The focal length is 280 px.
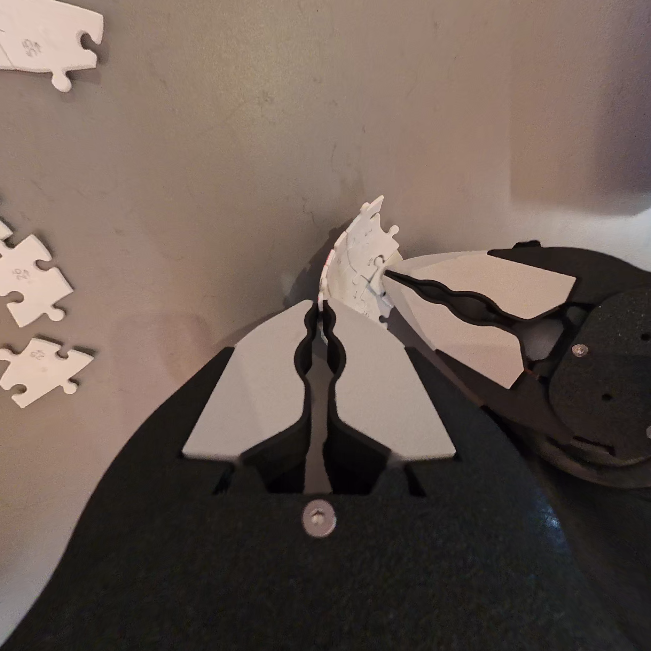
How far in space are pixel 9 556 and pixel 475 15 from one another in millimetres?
409

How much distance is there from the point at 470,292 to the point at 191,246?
15.0 cm

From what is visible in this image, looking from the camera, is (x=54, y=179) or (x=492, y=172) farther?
(x=492, y=172)

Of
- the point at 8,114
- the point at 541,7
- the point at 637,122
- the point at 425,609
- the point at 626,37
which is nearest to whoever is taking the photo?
the point at 425,609

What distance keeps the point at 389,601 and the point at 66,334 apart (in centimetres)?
17.3

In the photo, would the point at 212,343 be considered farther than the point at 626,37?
No

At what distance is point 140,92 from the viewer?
0.12 meters

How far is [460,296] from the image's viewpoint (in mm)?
162

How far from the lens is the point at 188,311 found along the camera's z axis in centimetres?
15.4

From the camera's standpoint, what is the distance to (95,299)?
5.41 inches

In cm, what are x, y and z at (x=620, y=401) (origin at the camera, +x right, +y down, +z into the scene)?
(13.1, 3.4, 12.7)

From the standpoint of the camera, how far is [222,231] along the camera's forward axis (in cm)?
14.7

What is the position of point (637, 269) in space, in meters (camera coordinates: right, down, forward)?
(0.139, -0.025, 0.127)

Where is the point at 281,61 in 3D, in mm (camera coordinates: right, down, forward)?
(-21, -124, 130)

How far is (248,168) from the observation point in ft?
0.46

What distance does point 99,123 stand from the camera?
11.6 cm

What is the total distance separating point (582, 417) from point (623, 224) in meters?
0.24

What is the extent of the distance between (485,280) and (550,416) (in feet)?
0.24

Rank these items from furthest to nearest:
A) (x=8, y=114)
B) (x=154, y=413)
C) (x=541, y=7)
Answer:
(x=541, y=7) > (x=8, y=114) > (x=154, y=413)

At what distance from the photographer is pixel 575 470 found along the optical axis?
8.62 inches

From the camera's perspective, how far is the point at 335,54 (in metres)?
0.14

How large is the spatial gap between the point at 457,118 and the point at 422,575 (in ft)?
0.71

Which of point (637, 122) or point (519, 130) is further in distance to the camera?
point (637, 122)
